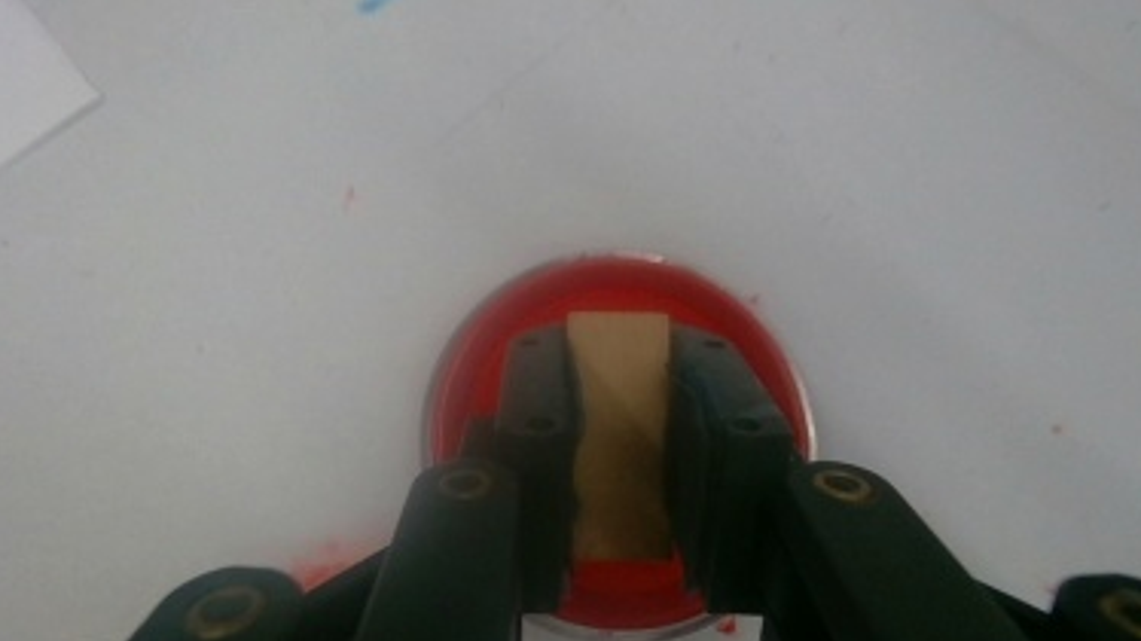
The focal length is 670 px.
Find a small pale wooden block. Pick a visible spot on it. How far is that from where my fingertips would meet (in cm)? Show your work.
Where the fingertips would meet: at (612, 401), depth: about 11.2 cm
Small pale wooden block: at (617, 340), depth: about 9.7 cm
Ahead = object depth - fingertip depth = 9.7 - 11.2 = -1.5 cm
Right of the fingertips: about 0.0 cm
Down from the fingertips: about -1.0 cm
Distance = sqrt(ahead^2 + right^2 + down^2) = sqrt((-1.5)^2 + 0.0^2 + (-1.0)^2) = 1.8 cm
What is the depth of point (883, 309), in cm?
15.8
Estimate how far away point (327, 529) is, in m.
0.14
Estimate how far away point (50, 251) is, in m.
0.16
